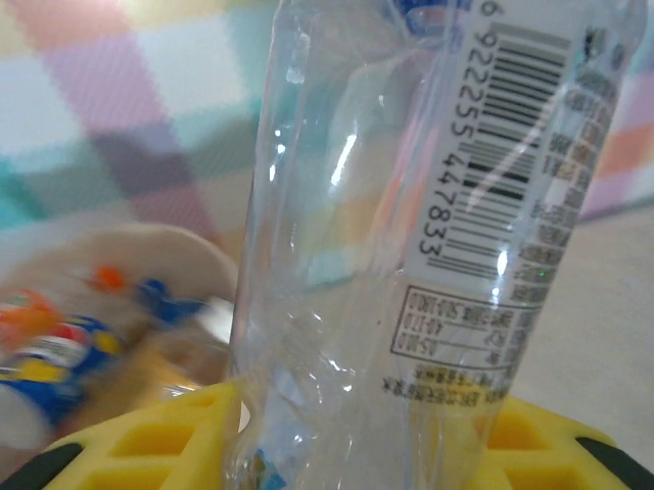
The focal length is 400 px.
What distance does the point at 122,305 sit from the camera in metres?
0.408

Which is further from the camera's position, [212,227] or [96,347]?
[212,227]

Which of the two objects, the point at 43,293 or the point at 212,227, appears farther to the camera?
the point at 212,227

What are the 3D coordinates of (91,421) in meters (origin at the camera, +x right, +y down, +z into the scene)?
(-0.158, 0.121, 0.274)

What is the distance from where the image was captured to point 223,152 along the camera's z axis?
1.565ft

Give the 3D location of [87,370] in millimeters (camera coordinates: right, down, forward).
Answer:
(-169, 89, 286)

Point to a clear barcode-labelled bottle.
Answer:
[409, 204]

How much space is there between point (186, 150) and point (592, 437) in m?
0.470

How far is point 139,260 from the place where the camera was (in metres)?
0.406

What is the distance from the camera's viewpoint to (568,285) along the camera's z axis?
624mm

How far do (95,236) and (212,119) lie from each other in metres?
0.175

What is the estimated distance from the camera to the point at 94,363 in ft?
0.962

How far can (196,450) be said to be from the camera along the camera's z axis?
0.201ft

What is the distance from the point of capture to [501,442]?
0.231 feet

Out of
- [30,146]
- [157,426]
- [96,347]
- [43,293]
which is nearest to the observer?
[157,426]

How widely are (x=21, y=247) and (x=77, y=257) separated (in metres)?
0.180

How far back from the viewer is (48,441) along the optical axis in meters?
0.263

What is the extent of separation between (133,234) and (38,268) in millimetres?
89
